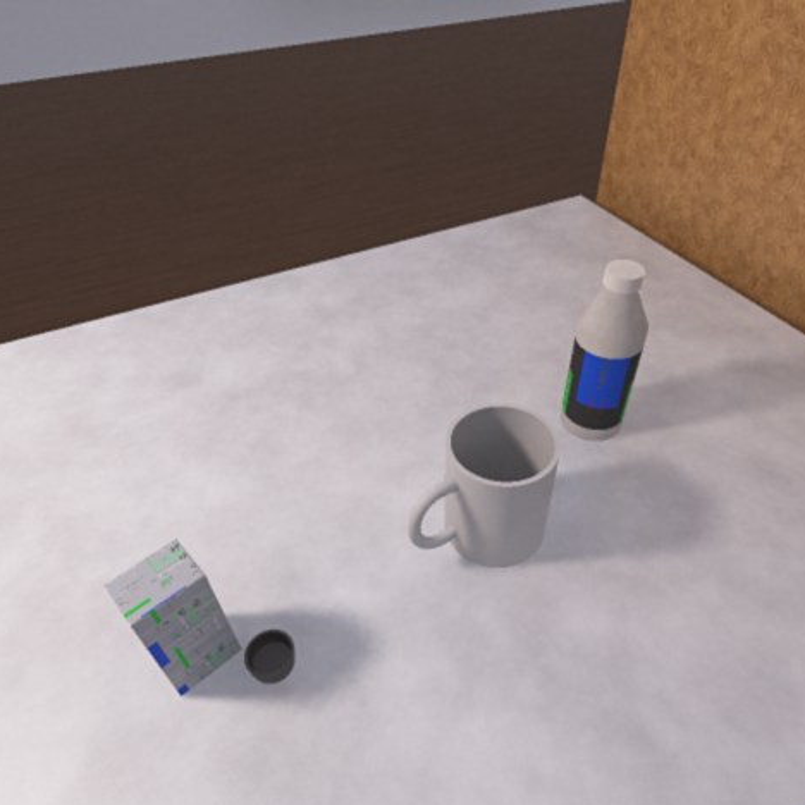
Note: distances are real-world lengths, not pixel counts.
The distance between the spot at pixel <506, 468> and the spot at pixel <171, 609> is 27.4 cm.
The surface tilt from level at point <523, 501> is 90°.
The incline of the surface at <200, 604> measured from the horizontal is 90°.
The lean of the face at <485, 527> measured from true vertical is 0°.
